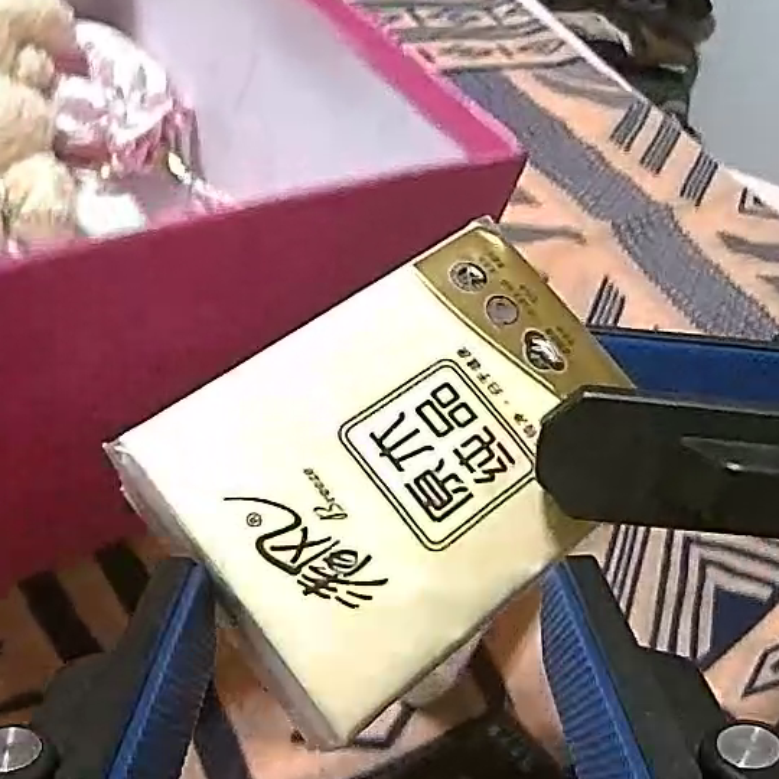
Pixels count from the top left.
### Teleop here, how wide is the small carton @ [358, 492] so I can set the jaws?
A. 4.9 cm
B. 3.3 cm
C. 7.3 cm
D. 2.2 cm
A. 4.9 cm

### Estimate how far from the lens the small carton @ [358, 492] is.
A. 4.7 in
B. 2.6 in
A. 4.7 in

